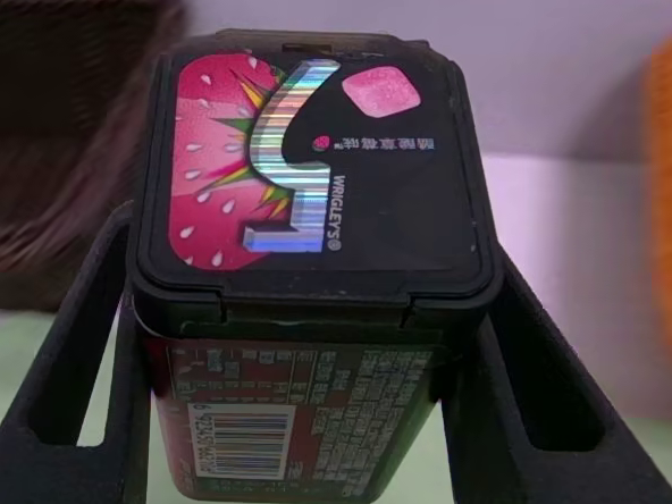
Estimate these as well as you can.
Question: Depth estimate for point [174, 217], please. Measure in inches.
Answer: Roughly 3.3 inches.

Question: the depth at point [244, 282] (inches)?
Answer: It's about 3.2 inches away.

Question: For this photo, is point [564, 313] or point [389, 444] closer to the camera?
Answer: Point [389, 444] is nearer.

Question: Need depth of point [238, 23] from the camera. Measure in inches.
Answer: About 16.3 inches.

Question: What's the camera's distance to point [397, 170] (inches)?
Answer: Approximately 3.6 inches.

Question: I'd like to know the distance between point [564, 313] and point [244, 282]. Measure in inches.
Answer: That's roughly 12.1 inches.

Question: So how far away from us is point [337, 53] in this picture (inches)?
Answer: 3.9 inches, roughly.

